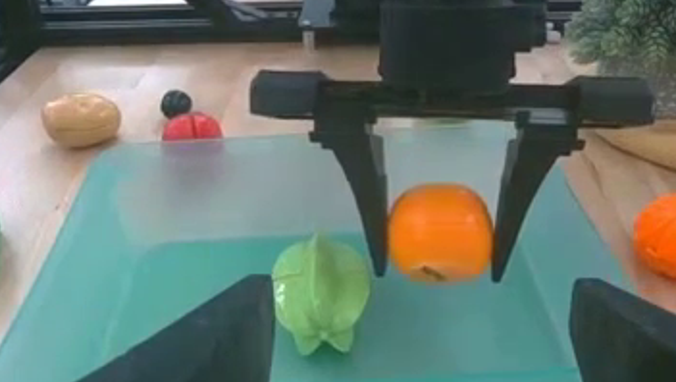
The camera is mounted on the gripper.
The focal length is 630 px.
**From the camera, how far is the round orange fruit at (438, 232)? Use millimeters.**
290 millimeters

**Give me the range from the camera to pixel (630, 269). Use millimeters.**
360 millimeters

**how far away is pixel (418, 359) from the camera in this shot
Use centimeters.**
31.1 centimeters

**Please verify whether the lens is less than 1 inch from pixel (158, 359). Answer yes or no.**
no

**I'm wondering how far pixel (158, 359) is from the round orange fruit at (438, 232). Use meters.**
0.226 meters

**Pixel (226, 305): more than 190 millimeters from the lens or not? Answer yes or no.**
no

